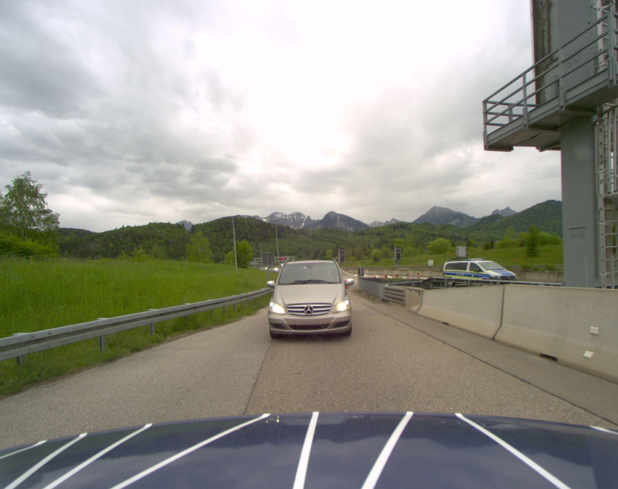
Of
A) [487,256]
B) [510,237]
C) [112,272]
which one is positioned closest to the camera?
[112,272]

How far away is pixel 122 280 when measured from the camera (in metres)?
12.4

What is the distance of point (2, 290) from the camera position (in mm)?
7425

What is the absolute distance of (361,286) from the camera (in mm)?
19210

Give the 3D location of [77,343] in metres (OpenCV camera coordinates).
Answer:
(-3.96, 1.70, 4.75)

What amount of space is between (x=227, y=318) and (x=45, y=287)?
17.4 feet

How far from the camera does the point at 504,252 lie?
54.5 meters

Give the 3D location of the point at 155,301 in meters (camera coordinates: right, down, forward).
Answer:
(-5.65, 2.15, 10.32)

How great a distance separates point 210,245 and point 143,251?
24.6 metres

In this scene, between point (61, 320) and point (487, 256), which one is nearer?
point (61, 320)

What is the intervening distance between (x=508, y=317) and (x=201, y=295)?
40.7ft

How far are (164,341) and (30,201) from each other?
37.1m

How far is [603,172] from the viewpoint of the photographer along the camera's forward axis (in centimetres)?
597

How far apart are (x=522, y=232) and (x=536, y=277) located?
121 ft

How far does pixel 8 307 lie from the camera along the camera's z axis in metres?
6.68

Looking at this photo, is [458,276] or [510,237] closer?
[458,276]

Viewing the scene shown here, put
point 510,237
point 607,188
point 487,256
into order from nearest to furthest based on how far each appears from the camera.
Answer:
point 607,188, point 487,256, point 510,237

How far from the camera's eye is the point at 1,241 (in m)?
16.0

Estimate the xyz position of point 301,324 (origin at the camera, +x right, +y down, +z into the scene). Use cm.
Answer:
(-14, 164, 553)

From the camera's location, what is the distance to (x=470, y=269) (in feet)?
60.8

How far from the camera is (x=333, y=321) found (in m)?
5.61

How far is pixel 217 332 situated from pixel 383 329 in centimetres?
477
